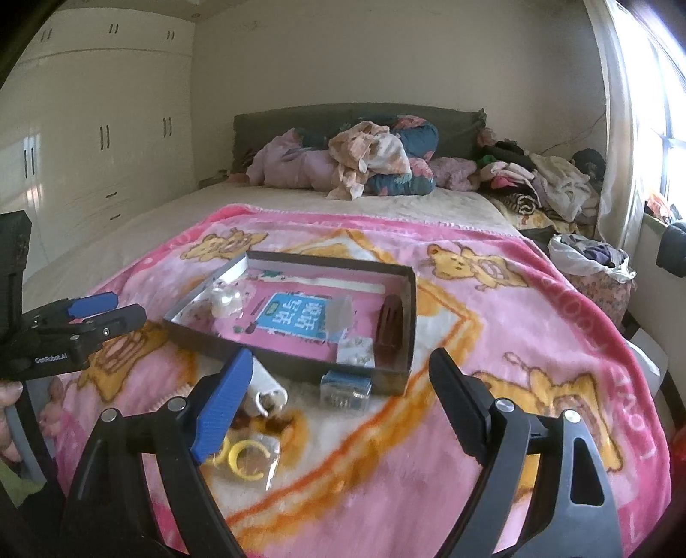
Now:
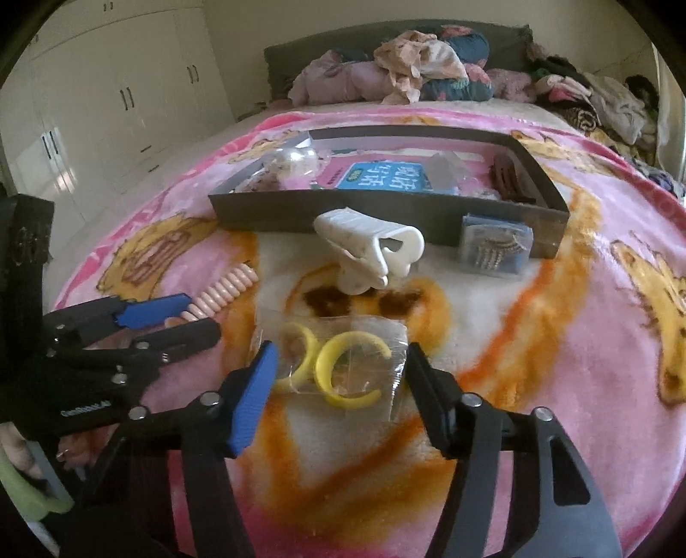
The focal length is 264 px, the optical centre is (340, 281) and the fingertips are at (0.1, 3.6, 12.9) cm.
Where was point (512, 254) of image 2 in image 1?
[357, 400]
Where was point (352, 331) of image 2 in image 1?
[248, 440]
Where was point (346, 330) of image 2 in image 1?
[245, 438]
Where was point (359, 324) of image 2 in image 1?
[253, 436]
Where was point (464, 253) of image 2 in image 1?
[321, 399]
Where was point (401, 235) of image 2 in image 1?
[274, 393]
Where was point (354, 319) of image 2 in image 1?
[250, 432]
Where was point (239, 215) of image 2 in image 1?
[183, 340]
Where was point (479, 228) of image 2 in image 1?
[331, 385]
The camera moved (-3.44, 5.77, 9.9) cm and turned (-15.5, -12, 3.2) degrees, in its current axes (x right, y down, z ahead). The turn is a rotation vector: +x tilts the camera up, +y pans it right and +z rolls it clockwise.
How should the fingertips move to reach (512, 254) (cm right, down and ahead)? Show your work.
In image 1: (357, 400)
Lens distortion: too large to triangulate
Estimated depth ≈ 12.9 cm
Right of the camera ≈ 10.0 cm
Down from the camera ≈ -1.6 cm
Offset = (right, down, depth) - fingertips = (10.0, -1.6, 12.9) - (0.1, 3.6, 12.9) = (9.9, -5.2, 0.0) cm
Would the fingertips close on that exact spot? no
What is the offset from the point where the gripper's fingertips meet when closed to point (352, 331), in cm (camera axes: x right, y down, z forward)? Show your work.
In image 1: (248, 440)
Lens distortion: too large to triangulate
Estimated depth ≈ 12.1 cm
Right of the camera = (x - centre x) · depth / focal length = (352 - 340) · 12.1 / 264 = 0.5 cm
Down from the camera = (y - centre y) · depth / focal length = (331 - 281) · 12.1 / 264 = 2.3 cm
Offset = (right, down, depth) - fingertips = (0.5, 2.3, 12.1) - (0.1, 3.6, 12.9) = (0.4, -1.3, -0.8) cm
Would the fingertips close on that exact spot? maybe
